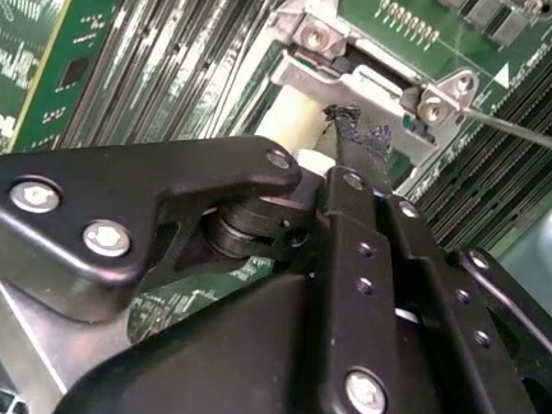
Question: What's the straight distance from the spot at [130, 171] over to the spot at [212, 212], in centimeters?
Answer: 2.8 cm

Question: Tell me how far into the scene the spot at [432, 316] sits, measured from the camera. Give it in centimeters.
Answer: 9.0 cm

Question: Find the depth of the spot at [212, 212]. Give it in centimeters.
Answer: 11.1 cm

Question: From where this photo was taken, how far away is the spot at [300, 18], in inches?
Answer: 6.0 in

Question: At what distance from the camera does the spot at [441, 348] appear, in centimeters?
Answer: 8.4 cm

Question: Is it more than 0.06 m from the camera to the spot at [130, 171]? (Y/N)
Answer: Y

